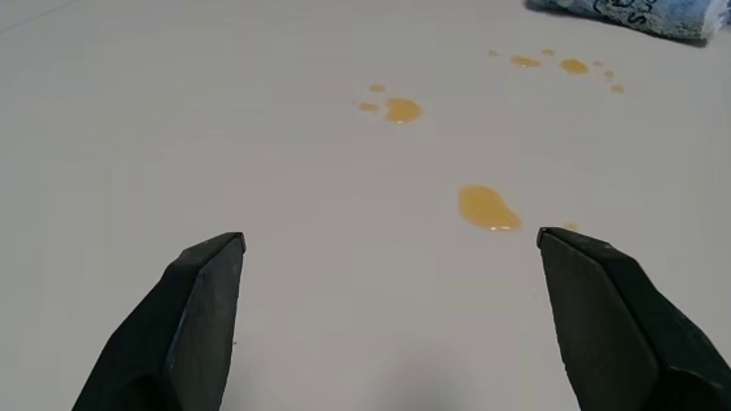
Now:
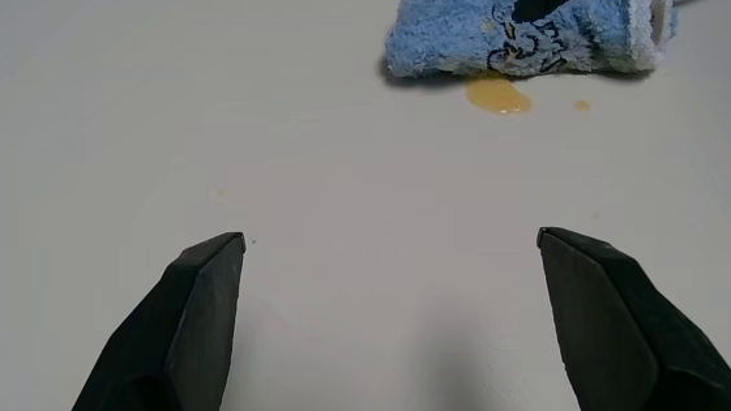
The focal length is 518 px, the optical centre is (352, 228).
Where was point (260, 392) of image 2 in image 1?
[293, 402]
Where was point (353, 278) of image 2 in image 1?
[387, 309]
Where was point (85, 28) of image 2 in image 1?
[154, 62]
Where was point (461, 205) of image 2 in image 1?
[492, 255]
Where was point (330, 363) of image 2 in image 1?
[362, 384]
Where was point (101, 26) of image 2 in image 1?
[169, 63]
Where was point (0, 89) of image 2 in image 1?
[72, 105]
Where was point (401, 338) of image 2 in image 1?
[431, 368]
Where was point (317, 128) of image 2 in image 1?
[361, 172]
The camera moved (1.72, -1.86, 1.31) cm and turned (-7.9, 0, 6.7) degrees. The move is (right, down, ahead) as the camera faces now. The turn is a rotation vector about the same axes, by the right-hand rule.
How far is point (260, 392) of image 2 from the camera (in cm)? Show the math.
In image 1: (293, 402)
Lens distortion: small
Without the rotation = (293, 402) rotated by (7.9, 0, -6.7) degrees = (311, 331)
Disparity in y = 331 − 392 = -61 px
Pixels from centre = 331 − 228 = 103 px
Depth = (focal length × move down − pixels from centre × move ahead) ÷ disparity = (518 × (-1.86) − 103 × 1.31) ÷ (-61) = (-963.48 − 134.93) ÷ (-61) = -1098.41 ÷ (-61) = 18.0 cm
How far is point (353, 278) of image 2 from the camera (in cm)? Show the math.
In image 1: (387, 309)
Lens distortion: small
Without the rotation = (387, 309) rotated by (7.9, 0, -6.7) degrees = (392, 233)
Disparity in y = 233 − 278 = -45 px
Pixels from centre = 233 − 228 = 5 px
Depth = (focal length × move down − pixels from centre × move ahead) ÷ disparity = (518 × (-1.86) − 5 × 1.31) ÷ (-45) = (-963.48 − 6.55) ÷ (-45) = -970.03 ÷ (-45) = 21.6 cm
